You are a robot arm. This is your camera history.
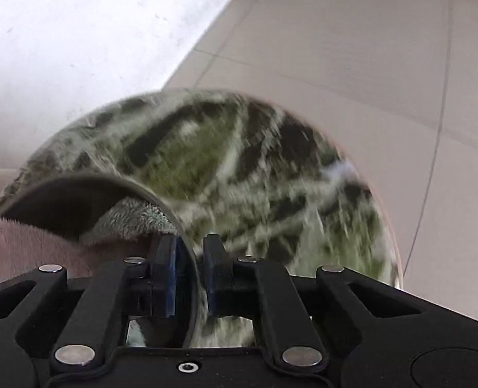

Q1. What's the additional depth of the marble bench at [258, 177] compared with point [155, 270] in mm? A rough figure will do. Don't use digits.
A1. One hundred fifty millimetres

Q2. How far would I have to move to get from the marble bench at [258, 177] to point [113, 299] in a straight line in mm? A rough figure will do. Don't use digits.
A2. One hundred eighty-seven millimetres

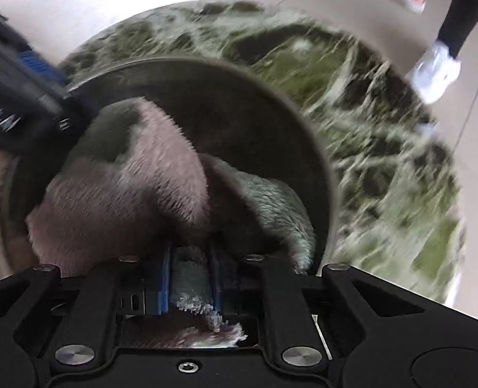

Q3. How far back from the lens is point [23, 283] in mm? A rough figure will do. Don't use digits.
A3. Seventy-five millimetres

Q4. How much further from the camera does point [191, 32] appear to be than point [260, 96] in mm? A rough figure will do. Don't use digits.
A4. One hundred eight millimetres

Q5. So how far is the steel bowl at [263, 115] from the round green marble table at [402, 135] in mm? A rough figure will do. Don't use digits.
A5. One hundred forty-three millimetres

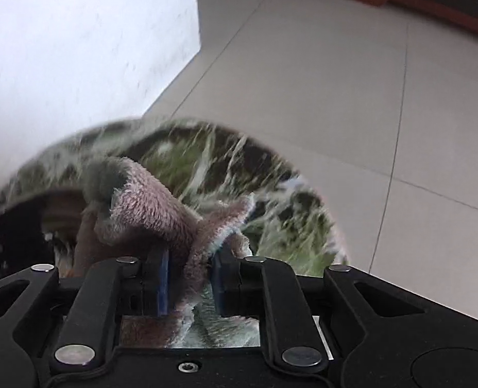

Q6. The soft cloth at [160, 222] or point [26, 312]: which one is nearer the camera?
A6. Point [26, 312]

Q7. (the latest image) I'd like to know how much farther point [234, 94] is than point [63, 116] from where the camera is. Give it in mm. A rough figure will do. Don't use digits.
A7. Three hundred eighty-eight millimetres

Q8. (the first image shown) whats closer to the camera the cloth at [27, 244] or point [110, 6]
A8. The cloth at [27, 244]

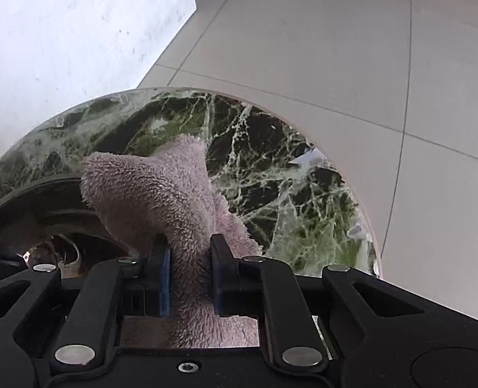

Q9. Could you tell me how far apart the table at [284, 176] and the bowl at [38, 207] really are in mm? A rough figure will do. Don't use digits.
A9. One hundred fifty-five millimetres

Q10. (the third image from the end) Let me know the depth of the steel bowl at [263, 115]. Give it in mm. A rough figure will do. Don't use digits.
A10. One hundred forty-five millimetres

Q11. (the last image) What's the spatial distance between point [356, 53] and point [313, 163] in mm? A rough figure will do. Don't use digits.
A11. Nine hundred thirty-eight millimetres

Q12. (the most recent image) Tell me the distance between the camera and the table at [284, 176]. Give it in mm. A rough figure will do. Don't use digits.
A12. Two hundred fifty-five millimetres

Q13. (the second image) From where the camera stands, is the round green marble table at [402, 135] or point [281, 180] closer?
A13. Point [281, 180]

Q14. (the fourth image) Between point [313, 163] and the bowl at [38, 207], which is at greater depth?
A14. Point [313, 163]

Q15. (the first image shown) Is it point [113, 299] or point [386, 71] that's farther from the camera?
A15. Point [386, 71]

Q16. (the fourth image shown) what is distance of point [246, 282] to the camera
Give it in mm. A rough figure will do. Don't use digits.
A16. One hundred one millimetres

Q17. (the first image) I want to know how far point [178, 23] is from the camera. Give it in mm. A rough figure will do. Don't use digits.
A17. Nine hundred seven millimetres

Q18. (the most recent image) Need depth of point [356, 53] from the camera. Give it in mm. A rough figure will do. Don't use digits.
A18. One thousand fifty-six millimetres

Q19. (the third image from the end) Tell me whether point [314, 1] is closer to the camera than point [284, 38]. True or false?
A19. False

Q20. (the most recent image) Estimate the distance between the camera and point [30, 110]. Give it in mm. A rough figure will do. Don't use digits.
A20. Six hundred forty-two millimetres

